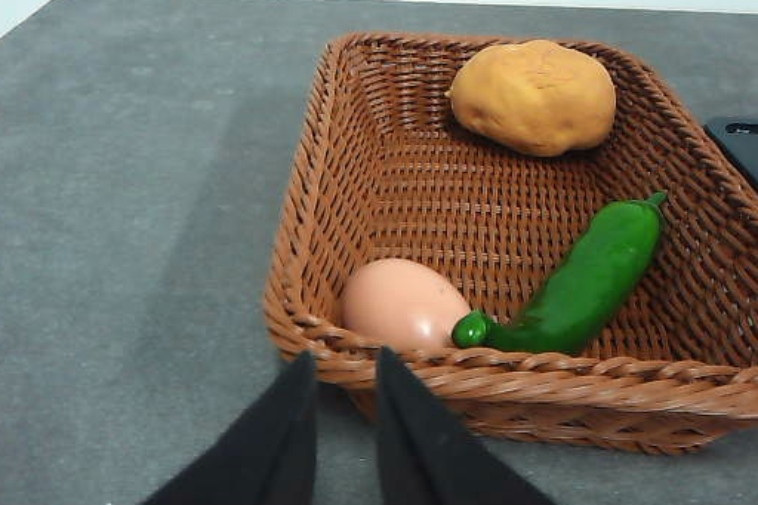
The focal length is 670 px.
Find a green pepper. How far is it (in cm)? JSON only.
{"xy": [581, 282], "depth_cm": 27.2}
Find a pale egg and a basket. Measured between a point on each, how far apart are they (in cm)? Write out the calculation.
Pale egg: pixel (403, 304), depth ≈ 24.1 cm
Basket: pixel (351, 148), depth ≈ 35.2 cm
Offset in the image plane ≈ 6.8 cm
Depth offset = 35.2 - 24.1 = 11.1 cm
Total distance = √(offset in the image plane² + depth offset²) = √(6.8² + 11.1²) = 13.0 cm
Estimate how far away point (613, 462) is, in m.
0.245
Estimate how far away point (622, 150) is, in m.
0.375
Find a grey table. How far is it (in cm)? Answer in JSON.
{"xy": [71, 237], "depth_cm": 34.2}
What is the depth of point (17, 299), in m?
0.302
